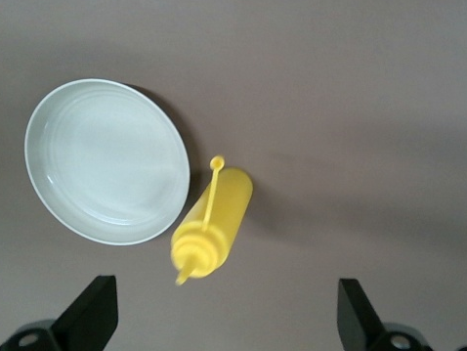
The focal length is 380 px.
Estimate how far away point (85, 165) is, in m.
0.452
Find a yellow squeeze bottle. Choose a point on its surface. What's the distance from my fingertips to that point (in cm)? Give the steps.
Where the fingertips would meet: at (230, 286), depth ≈ 16.4 cm
Yellow squeeze bottle: at (201, 241), depth ≈ 29.5 cm
Forward = object depth − fingertip depth = 29.5 − 16.4 = 13.1 cm
Right of the fingertips ≈ -3.1 cm
Down from the fingertips ≈ 1.2 cm
Distance = √(forward² + right² + down²) = √(13.1² + (-3.1)² + 1.2²) = 13.5 cm
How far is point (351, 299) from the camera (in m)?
0.128
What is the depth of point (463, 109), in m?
0.377
